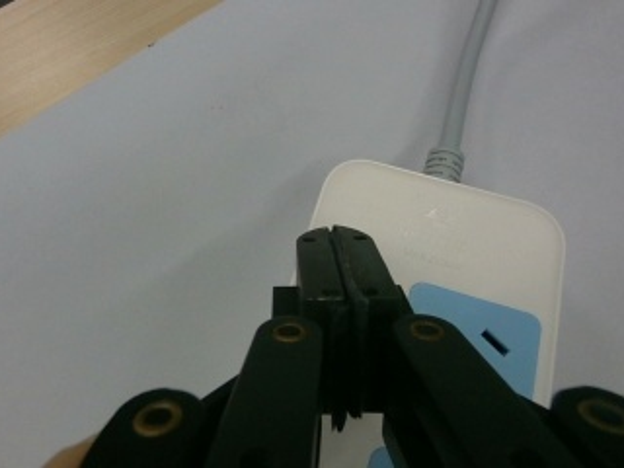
Tell which is farther away: the point at [248, 186] or the point at [410, 396]. Reply in plain English. -> The point at [248, 186] lies farther out.
How far into the scene is the point at [595, 252], counting from the camera? Reply in plain English. -> I'd estimate 157 mm.
Kindly provide the distance between the point at [190, 213] and the point at [410, 396]. Reply in plain English. -> I get 115 mm.
How far into the scene is the point at [580, 365], counting from the camera? Reply in plain English. -> 142 mm from the camera.
How far off is the point at [377, 180] from whoever took this picture? Reply in plain English. -> The point at [377, 180] sits about 128 mm away.
Could you estimate how far the point at [410, 141] is from the camera? Reply in plain English. -> I'd say 171 mm.
Looking at this photo, what's the depth of the point at [190, 213]? Reply in plain English. -> That's 158 mm.
